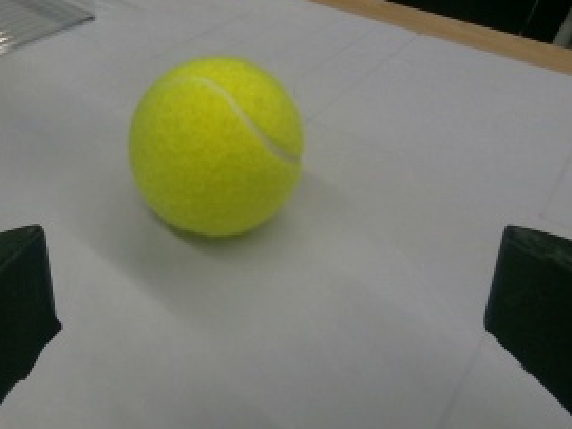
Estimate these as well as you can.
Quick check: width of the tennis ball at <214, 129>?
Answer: Roughly 2.4 in.
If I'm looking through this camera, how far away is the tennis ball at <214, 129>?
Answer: Roughly 5.6 in.
